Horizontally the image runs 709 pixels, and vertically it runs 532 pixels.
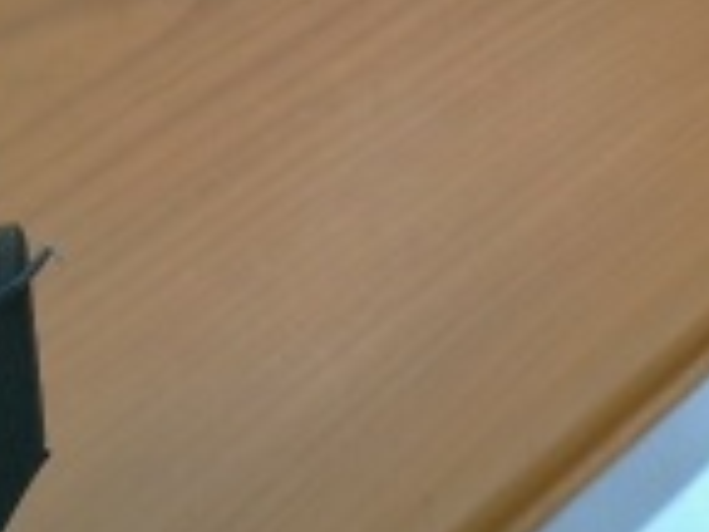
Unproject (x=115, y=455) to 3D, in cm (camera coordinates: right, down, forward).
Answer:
(-3.6, 2.8, 16.1)

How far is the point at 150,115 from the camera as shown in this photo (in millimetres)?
196

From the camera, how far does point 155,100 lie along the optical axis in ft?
0.649

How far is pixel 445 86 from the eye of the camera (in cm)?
20.1

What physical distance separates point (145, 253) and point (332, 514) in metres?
0.055

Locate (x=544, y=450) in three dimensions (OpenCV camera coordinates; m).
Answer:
(0.029, 0.028, 0.163)

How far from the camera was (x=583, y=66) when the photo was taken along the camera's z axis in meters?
0.205

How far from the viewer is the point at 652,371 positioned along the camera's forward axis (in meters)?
0.170

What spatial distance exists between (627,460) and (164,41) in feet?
0.378

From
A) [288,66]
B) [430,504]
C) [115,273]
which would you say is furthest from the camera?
[288,66]

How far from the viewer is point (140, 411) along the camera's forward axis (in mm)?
165

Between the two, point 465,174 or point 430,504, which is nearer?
point 430,504

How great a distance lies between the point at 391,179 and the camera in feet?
0.621

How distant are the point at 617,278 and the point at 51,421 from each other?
3.71 inches

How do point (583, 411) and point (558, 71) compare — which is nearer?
point (583, 411)

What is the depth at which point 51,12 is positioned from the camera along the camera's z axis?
210mm

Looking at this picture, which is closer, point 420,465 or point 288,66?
point 420,465

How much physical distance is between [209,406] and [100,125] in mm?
60

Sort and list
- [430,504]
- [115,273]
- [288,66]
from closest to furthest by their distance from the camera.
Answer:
[430,504]
[115,273]
[288,66]

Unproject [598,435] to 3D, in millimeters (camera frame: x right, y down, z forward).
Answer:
(37, 26, 164)

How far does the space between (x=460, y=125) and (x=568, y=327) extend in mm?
45

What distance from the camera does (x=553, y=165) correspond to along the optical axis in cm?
19.2

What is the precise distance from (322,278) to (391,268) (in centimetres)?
1.2
